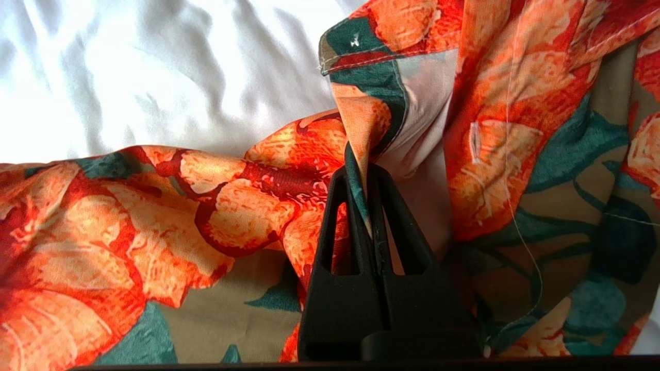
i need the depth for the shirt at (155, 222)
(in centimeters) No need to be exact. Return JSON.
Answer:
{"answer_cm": 15}
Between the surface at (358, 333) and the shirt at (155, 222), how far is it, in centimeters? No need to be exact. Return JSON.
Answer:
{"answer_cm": 12}
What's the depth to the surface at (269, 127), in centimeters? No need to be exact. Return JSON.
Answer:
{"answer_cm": 20}
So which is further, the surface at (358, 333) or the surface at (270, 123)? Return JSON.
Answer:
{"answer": "surface at (270, 123)"}
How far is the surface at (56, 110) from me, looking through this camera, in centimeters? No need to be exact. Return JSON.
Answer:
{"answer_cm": 18}
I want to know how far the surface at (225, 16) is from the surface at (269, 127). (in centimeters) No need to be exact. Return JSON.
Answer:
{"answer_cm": 8}
